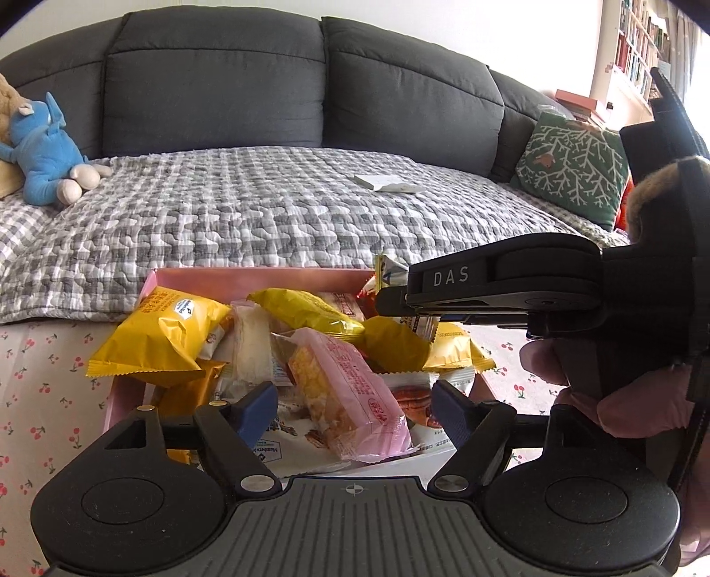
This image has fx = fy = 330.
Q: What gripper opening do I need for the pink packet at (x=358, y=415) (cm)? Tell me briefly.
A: roughly 4.3 cm
